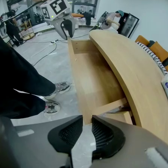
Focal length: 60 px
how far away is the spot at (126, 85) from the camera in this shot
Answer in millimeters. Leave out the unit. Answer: 103
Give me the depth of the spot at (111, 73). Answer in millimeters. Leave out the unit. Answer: 226
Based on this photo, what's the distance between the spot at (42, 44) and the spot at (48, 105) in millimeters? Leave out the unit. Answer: 1433
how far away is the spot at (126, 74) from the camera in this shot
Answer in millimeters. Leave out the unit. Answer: 119
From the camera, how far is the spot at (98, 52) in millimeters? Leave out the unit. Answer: 304
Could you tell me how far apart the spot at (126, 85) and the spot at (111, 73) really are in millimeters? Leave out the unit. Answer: 134
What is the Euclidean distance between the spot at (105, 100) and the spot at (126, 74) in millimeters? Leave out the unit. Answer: 100
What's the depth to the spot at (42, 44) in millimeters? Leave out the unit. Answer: 1039
